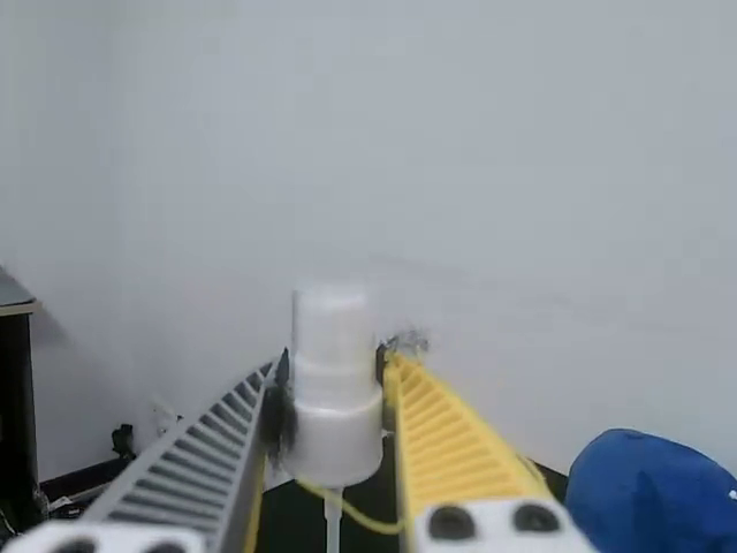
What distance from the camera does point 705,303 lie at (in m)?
0.523

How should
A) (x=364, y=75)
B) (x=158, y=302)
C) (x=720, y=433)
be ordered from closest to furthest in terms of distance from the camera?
(x=720, y=433)
(x=364, y=75)
(x=158, y=302)

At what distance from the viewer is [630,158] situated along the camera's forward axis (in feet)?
1.798

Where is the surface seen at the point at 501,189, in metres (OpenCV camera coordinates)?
(0.179, -0.099, 0.642)

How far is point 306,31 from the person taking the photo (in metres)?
0.813

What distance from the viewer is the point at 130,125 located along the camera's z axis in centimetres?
119.2

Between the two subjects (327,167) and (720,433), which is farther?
(327,167)

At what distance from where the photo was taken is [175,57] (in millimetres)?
1045

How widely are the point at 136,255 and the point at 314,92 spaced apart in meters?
0.702

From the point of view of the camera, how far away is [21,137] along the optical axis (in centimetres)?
134.8

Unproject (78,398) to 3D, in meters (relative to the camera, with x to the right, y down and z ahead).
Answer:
(-0.822, 0.379, 1.564)

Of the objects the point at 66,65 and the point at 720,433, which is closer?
the point at 720,433

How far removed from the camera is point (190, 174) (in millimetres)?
1075

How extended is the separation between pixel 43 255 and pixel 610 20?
1.444m

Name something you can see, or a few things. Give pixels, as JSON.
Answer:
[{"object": "thin dip tube", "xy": [332, 525]}]

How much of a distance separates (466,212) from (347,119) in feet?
0.799

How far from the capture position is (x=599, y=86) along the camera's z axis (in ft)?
1.830

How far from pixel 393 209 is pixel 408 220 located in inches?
1.20
